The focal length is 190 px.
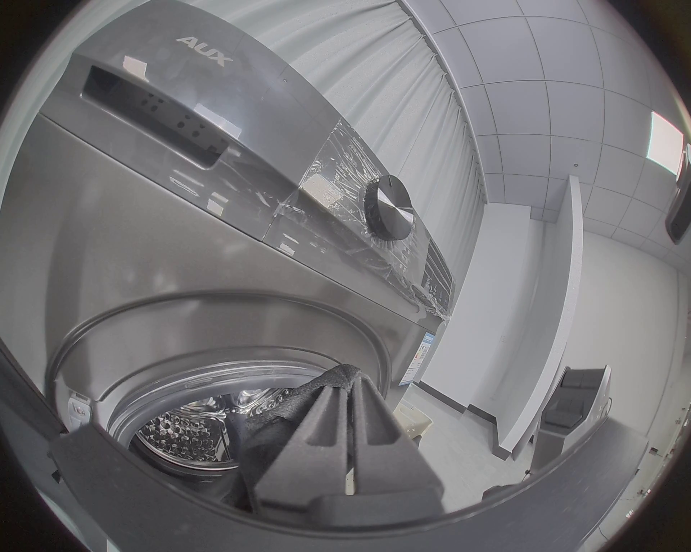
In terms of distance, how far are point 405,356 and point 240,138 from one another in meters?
0.350

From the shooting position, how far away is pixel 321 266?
15.0 centimetres

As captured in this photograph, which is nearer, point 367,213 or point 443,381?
point 367,213

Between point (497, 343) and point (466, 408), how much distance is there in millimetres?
898

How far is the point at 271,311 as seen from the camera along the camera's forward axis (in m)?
0.143

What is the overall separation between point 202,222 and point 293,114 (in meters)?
0.095

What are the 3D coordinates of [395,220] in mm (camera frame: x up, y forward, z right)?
(52, 168, 48)

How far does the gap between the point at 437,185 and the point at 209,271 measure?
5.184ft

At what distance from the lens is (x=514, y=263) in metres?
1.948

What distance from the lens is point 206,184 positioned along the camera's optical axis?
0.282 feet

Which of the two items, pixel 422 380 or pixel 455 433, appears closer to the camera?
pixel 455 433

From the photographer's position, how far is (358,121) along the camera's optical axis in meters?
0.727

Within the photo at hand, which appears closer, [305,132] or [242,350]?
[305,132]

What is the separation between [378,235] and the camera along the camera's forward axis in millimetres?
166

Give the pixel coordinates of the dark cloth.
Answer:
(288, 418)

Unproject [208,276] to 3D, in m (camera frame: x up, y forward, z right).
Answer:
(-0.001, 0.101, -0.084)

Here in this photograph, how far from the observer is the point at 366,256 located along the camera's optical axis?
17.3 centimetres

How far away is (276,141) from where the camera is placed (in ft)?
0.323
